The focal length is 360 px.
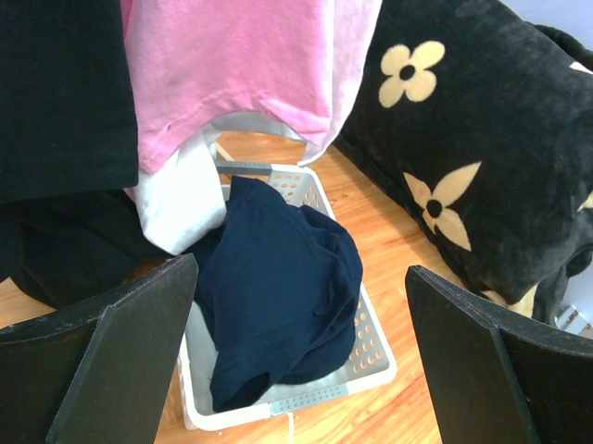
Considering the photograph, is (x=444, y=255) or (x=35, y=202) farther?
(x=444, y=255)

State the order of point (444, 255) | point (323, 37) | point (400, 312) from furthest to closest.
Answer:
point (444, 255) → point (400, 312) → point (323, 37)

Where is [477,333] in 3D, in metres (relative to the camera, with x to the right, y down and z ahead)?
(0.043, 0.027, 0.088)

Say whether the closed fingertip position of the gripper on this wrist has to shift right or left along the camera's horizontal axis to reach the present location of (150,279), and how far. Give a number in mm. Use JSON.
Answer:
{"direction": "left", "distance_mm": 47}

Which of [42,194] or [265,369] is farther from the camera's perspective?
[265,369]

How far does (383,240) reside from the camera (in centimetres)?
60.6

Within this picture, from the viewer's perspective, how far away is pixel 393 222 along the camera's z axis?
64.4cm

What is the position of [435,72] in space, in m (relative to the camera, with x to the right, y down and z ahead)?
(0.199, -0.229, 0.539)

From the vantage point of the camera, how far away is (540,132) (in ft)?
1.540

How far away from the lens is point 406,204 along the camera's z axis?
0.656m

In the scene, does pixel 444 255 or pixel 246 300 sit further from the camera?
pixel 444 255

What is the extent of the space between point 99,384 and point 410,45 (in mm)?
615

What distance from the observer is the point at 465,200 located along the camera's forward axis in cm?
53.6

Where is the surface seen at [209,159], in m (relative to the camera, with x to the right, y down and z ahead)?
(-0.081, -0.058, 0.320)

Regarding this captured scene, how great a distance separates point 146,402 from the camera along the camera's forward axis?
10.6 centimetres

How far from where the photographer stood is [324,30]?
210 mm

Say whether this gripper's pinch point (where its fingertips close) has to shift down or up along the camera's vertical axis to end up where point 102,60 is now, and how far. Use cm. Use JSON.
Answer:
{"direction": "up", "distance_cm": 9.2}

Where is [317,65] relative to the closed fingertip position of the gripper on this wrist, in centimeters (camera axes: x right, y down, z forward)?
(1.0, -11.8, 7.4)

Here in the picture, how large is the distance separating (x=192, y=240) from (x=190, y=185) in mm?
65

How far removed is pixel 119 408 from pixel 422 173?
0.557m

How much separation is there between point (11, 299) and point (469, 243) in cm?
57.7

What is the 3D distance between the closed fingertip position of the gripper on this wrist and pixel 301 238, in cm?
19.6

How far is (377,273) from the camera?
1.825ft

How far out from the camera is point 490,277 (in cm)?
54.7

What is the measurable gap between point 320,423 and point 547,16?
75.1 centimetres

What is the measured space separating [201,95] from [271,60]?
5.6cm

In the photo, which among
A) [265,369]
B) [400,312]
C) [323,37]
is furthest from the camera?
[400,312]
